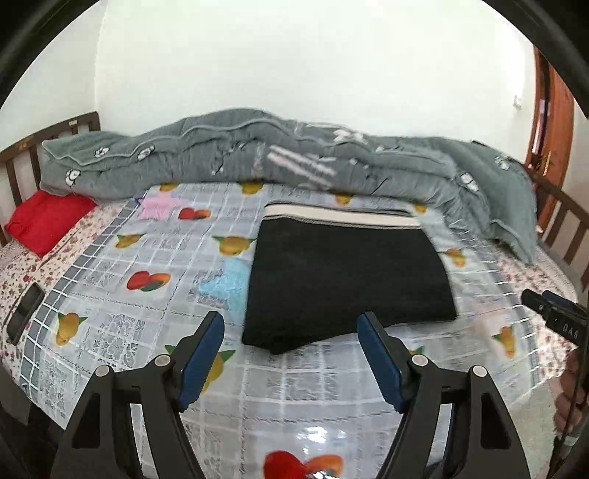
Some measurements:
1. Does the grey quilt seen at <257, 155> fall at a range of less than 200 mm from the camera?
No
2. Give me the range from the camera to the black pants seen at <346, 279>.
31.5 cm
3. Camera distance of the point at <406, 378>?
6.4 cm
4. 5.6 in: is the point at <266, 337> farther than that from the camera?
Yes
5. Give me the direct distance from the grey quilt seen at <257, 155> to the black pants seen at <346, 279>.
40.5 cm
